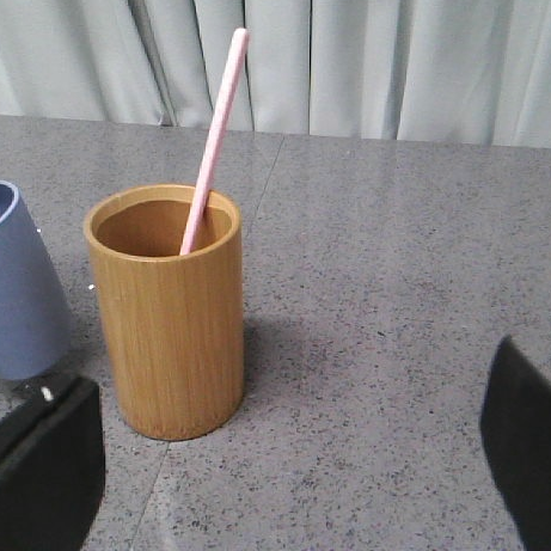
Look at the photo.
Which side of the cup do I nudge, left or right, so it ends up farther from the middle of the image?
right
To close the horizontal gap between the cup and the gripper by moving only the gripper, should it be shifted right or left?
left
